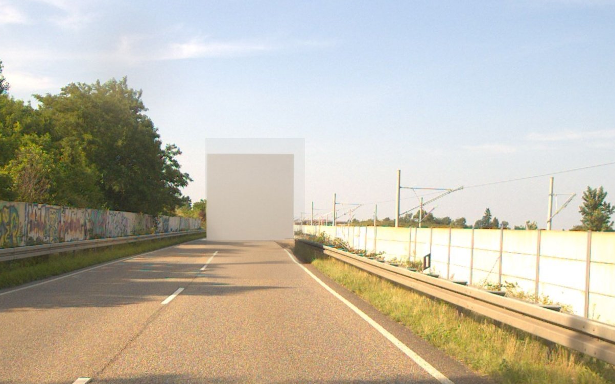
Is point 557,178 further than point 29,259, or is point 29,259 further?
point 557,178

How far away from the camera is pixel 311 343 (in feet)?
35.4

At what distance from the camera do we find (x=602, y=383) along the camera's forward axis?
7859 mm

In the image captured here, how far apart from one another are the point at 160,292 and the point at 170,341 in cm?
780

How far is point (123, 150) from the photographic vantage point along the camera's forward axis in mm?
60374

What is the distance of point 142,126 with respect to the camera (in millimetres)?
68454

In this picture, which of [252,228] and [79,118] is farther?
[79,118]

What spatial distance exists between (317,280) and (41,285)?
7637 mm

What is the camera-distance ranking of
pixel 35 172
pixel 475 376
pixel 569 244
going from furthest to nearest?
1. pixel 35 172
2. pixel 569 244
3. pixel 475 376

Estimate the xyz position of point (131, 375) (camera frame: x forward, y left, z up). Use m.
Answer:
(8.32, 1.80, -1.79)

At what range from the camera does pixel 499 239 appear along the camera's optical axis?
39.5 m

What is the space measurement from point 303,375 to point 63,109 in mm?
52189

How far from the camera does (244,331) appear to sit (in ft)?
38.5

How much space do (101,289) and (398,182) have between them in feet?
168

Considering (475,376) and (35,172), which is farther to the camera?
(35,172)

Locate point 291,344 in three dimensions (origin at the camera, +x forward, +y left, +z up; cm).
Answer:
(1060, 20, -188)

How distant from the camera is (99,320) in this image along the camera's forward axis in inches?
504

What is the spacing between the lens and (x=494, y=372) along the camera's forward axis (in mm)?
8594

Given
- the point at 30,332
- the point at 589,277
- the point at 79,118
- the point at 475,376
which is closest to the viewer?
the point at 475,376

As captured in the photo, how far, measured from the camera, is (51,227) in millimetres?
35394

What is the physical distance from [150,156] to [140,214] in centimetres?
463

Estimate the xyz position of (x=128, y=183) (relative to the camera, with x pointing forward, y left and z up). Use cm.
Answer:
(6029, 1318, 59)

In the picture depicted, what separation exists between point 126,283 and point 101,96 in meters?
40.9
